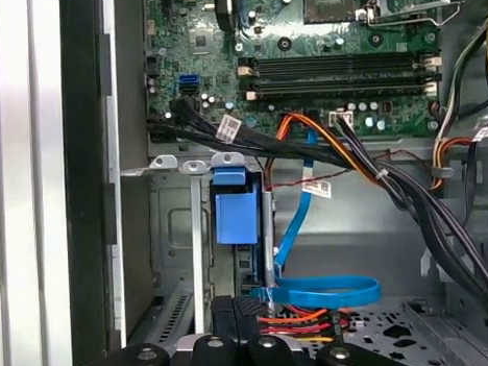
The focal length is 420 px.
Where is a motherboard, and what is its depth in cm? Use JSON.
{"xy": [264, 28], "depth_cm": 35.3}
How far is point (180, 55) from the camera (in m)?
0.360
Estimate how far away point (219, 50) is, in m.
0.357
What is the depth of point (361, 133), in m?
0.346
